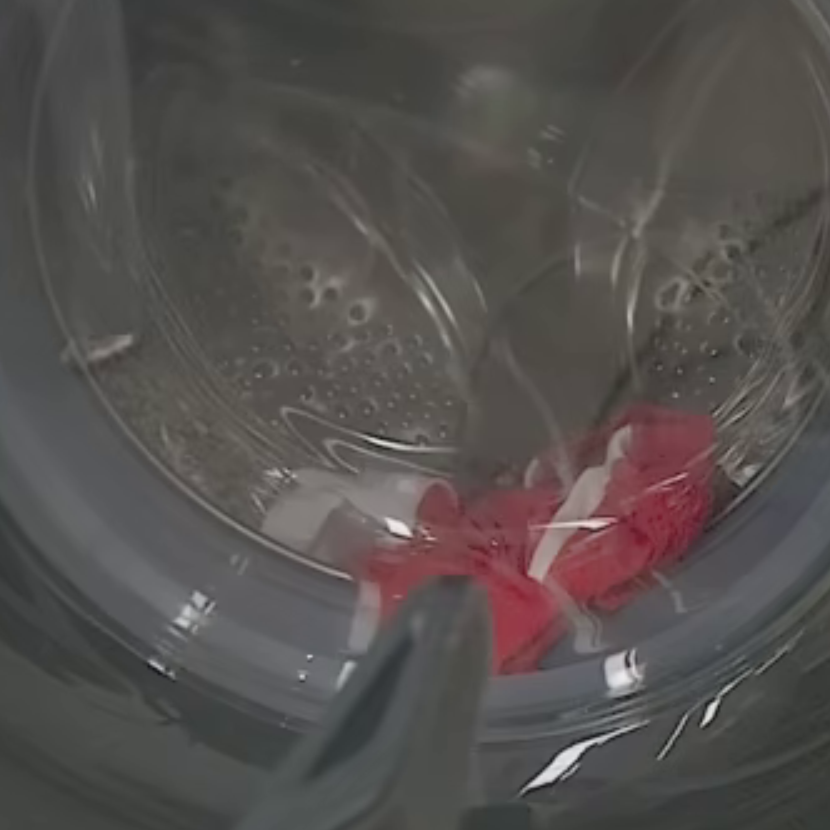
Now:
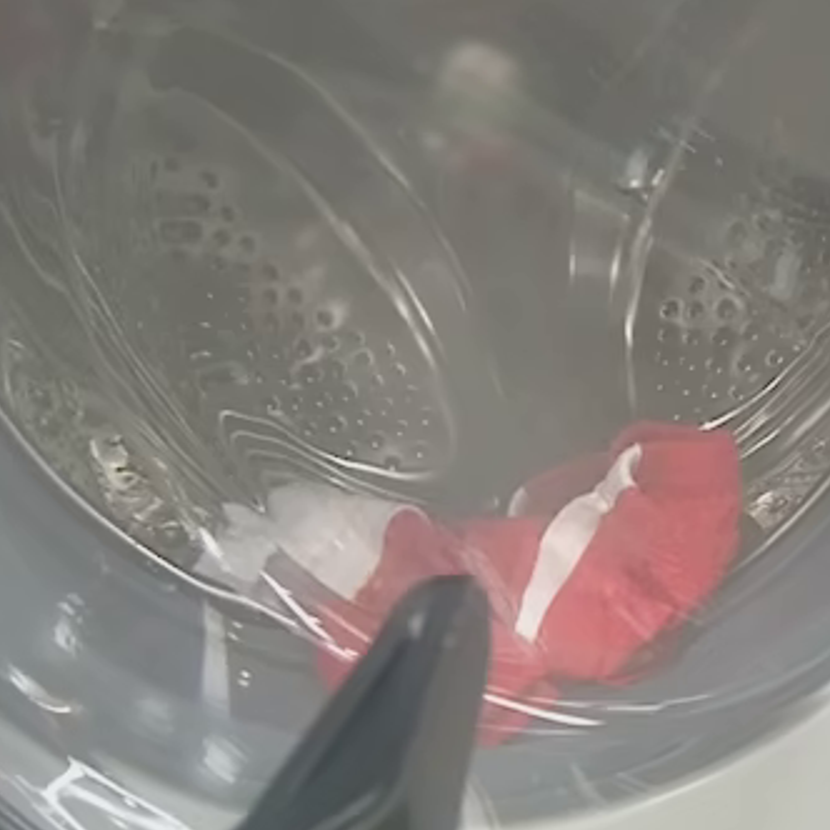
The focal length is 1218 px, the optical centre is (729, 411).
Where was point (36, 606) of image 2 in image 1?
[157, 572]
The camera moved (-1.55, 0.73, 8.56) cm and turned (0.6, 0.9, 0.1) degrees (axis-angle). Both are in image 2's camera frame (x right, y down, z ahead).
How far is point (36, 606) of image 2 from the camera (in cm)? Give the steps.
Match in image 1: (157, 572)
Lens distortion: too large to triangulate
Estimated depth ~ 31.5 cm
